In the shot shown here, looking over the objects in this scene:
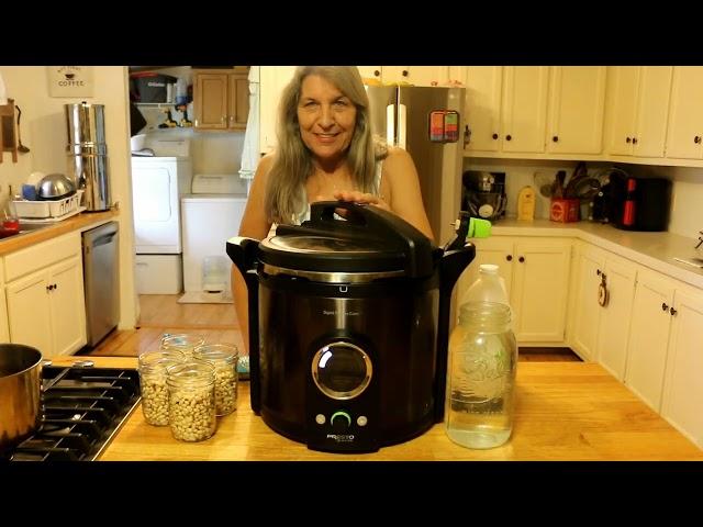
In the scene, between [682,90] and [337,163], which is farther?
[682,90]

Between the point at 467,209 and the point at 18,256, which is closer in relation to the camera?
the point at 18,256

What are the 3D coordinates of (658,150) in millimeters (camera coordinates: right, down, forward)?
(1713, -628, 3502)

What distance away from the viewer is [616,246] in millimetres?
3432

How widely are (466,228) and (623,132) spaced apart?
3.45 m

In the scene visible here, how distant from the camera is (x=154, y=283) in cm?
576

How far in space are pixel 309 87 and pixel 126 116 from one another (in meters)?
3.46

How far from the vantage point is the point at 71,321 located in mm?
3756

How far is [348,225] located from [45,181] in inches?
131

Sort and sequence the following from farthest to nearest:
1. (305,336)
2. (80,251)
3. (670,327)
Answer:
1. (80,251)
2. (670,327)
3. (305,336)

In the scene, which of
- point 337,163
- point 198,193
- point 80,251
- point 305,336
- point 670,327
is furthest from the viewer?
point 198,193

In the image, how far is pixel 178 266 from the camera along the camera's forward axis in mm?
5770

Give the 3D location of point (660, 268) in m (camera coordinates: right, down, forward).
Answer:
(1.46, 0.02, 2.96)

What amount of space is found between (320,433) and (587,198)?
402cm

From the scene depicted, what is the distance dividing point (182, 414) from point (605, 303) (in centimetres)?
318

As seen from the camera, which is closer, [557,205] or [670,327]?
[670,327]

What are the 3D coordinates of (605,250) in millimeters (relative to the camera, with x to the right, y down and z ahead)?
(1459, -72, 3602)

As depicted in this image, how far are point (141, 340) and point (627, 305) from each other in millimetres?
3098

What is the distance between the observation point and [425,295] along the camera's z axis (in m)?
0.87

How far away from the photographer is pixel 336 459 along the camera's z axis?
2.80ft

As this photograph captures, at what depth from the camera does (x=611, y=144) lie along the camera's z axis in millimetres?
4082

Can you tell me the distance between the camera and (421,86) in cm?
379

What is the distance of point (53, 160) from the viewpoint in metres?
4.34
